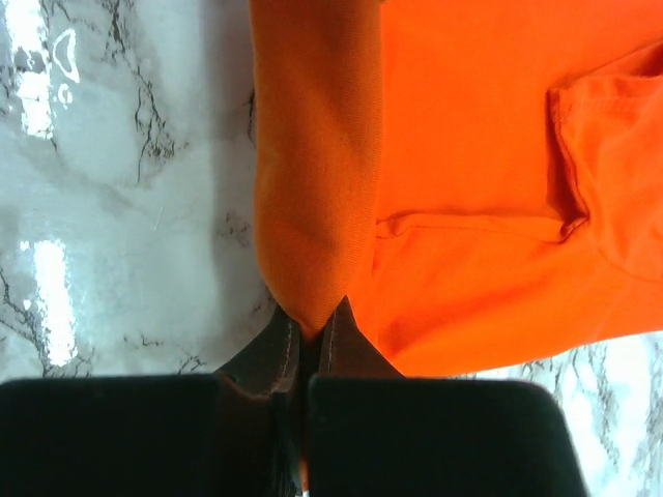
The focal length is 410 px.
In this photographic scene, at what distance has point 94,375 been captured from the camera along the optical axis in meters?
0.156

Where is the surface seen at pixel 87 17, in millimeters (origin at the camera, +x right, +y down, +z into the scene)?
(-83, -79, 135)

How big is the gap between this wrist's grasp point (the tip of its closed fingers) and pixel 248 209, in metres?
0.050

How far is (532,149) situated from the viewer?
0.203 meters

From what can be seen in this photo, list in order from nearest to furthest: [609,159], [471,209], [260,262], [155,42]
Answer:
[260,262]
[155,42]
[471,209]
[609,159]

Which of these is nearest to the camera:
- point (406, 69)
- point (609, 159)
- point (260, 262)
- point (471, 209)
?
point (260, 262)

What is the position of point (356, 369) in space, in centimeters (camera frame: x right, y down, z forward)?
(0.4, 2.4, 8.1)

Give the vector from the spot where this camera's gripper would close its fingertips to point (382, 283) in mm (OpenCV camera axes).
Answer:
(28, -5, 34)

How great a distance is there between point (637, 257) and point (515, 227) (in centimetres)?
9.5

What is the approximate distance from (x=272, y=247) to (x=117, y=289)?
0.254 feet

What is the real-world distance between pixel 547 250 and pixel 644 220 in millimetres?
75

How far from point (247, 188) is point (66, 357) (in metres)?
0.093

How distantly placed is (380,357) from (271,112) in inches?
2.89

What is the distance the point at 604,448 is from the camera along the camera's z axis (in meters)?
0.289

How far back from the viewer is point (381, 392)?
3.3 cm

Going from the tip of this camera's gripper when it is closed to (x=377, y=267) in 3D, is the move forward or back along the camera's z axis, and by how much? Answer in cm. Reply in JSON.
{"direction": "forward", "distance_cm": 3.2}

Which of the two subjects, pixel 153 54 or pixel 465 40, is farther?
pixel 465 40

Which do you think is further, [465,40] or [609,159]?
[609,159]

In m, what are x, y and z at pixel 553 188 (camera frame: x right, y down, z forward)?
(0.114, -0.032, 0.211)

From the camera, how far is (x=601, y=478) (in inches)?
11.57

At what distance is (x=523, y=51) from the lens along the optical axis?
0.193 m

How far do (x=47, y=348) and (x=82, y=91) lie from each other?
0.093m

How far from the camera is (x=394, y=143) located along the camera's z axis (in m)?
0.177

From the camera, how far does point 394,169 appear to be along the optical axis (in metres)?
0.179

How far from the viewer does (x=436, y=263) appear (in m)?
0.190

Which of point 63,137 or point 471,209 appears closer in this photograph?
point 63,137

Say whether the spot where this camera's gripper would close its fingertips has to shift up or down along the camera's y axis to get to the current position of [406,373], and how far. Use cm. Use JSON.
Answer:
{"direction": "down", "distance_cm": 3.9}
